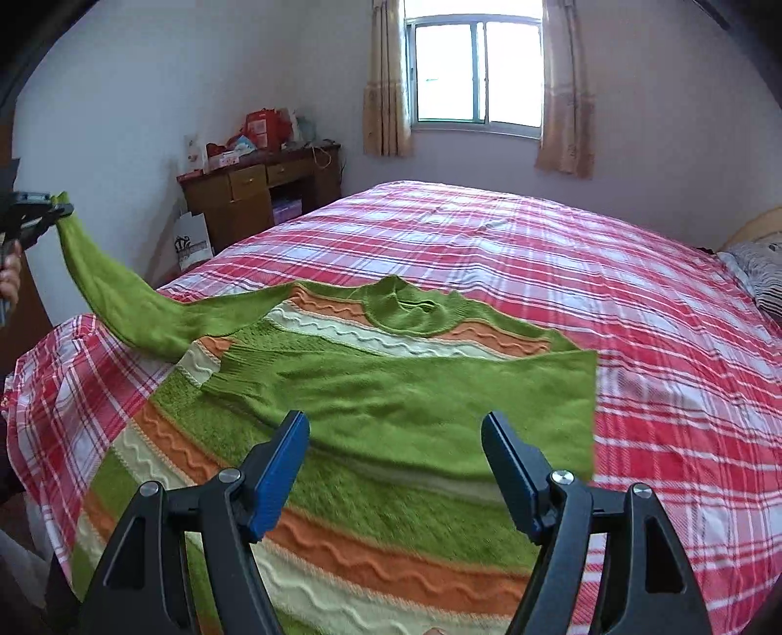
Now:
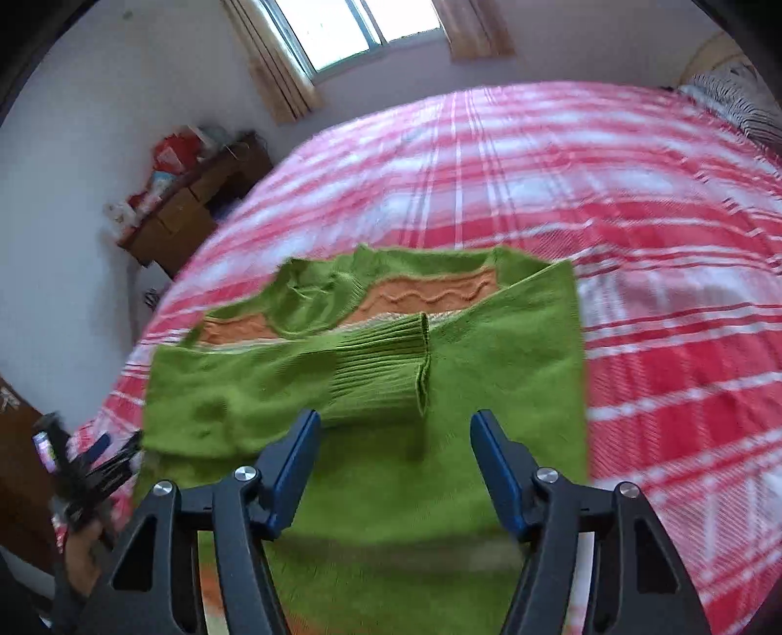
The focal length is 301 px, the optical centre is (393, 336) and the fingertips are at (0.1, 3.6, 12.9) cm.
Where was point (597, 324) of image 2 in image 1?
[602, 393]
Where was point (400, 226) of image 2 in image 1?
[484, 290]
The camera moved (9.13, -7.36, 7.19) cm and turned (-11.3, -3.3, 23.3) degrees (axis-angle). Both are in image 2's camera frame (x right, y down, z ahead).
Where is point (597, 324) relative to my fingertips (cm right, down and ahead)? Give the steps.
Same point in image 1: (602, 393)
Lens distortion: too large to triangulate
Depth ≈ 16.8 cm
Right of the camera ≈ 13.7 cm
Down from the camera ≈ -0.8 cm
Offset = (right, down, depth) − fingertips = (13.7, -0.8, 16.8) − (0.1, 3.6, 12.9) = (13.6, -4.4, 3.9) cm
Is that point where the fingertips would close? no
